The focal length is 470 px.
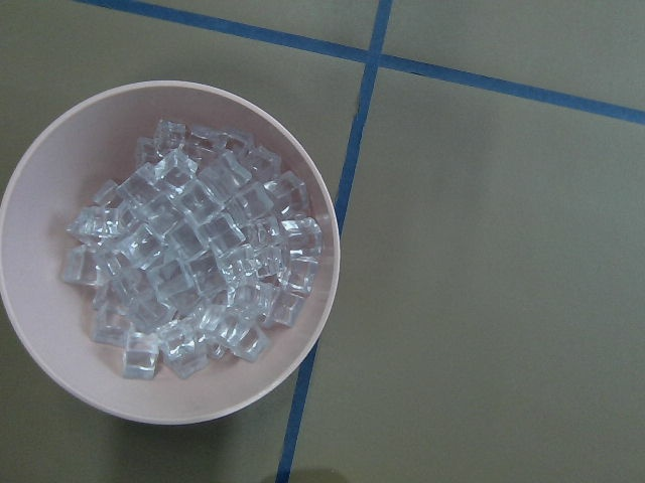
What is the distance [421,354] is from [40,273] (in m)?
0.279

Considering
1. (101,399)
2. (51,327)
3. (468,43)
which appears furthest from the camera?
(468,43)

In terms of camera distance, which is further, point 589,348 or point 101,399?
point 589,348

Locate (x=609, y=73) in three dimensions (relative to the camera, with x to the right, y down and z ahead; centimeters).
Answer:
(22.4, -13.1, 36.5)

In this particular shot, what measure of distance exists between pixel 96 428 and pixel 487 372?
1.035 feet

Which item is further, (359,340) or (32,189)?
(359,340)

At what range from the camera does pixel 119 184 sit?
335mm

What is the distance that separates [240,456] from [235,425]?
2.6 centimetres

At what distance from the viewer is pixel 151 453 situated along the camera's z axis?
37.2 centimetres

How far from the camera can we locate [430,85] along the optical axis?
364 millimetres

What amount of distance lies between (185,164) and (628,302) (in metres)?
0.355

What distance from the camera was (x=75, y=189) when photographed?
315mm

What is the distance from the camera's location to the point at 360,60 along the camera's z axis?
36.4 cm

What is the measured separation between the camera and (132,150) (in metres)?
0.326

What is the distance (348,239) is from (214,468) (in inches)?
8.36

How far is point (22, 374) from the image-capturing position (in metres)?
0.369

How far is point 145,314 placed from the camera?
316mm

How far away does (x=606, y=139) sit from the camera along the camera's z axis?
36.7 centimetres

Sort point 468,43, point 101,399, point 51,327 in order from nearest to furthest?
point 101,399, point 51,327, point 468,43

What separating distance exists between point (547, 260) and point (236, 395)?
259mm

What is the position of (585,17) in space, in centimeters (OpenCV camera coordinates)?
(20.5, -17.5, 36.3)

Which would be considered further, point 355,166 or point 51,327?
point 355,166

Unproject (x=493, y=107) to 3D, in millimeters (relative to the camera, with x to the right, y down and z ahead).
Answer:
(133, -104, 365)
